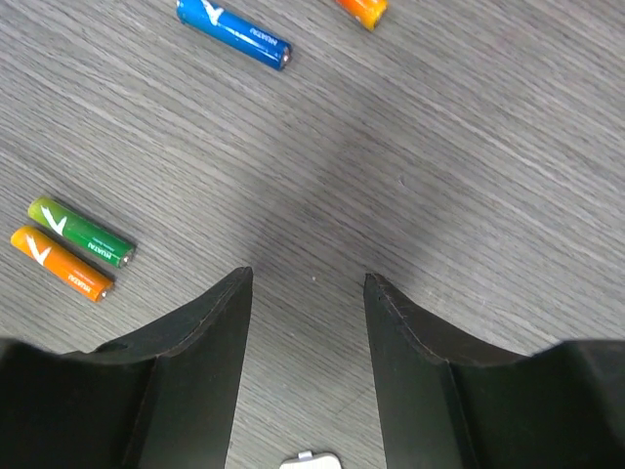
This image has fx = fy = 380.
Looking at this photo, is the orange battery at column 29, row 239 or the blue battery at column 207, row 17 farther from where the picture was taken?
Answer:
The orange battery.
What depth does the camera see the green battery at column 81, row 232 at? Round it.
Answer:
0.15m.
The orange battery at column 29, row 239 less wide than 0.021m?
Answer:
Yes.
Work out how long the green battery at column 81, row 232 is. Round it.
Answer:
0.04m.
